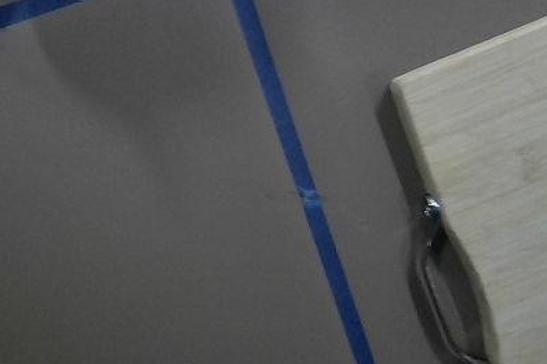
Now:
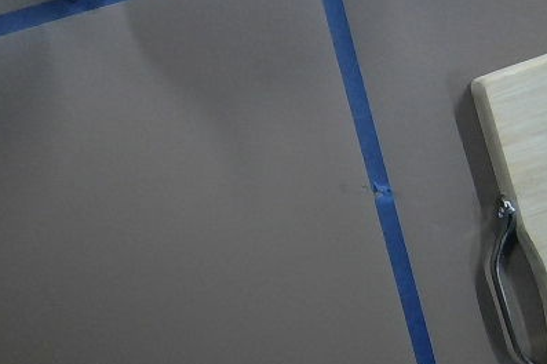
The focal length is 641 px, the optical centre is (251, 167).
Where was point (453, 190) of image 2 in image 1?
[380, 191]
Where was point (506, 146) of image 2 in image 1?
[427, 146]
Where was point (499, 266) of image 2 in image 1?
[429, 263]
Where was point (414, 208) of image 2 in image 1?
[341, 211]
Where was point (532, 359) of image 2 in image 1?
[468, 352]
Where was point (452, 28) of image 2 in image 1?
[368, 28]
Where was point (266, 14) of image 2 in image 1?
[179, 24]
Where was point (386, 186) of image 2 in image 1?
[312, 191]
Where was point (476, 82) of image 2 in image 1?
[393, 82]
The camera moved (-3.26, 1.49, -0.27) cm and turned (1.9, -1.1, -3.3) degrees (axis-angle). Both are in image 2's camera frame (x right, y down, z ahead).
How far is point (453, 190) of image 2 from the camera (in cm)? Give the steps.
Same point in image 1: (380, 191)
Lens distortion: small
With the camera's turn undone = (380, 191) rotated by (-1.9, 1.1, 3.3) degrees = (391, 220)
Disparity in x = 391 - 453 = -62 px
Pixels from centre = 391 - 251 = 140 px
Depth = (focal length * move right - pixels from centre * move ahead) / disparity = (641 * (-3.26) - 140 * (-0.27)) / (-62) = (-2089.66 - (-37.8)) / (-62) = -2051.86 / (-62) = 33.1 cm
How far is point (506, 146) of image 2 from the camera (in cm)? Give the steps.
Same point in image 1: (427, 146)
Lens distortion: small
With the camera's turn undone = (427, 146) rotated by (-1.9, 1.1, 3.3) degrees = (441, 178)
Disparity in x = 441 - 506 = -65 px
Pixels from centre = 441 - 251 = 190 px
Depth = (focal length * move right - pixels from centre * move ahead) / disparity = (641 * (-3.26) - 190 * (-0.27)) / (-65) = (-2089.66 - (-51.3)) / (-65) = -2038.36 / (-65) = 31.4 cm
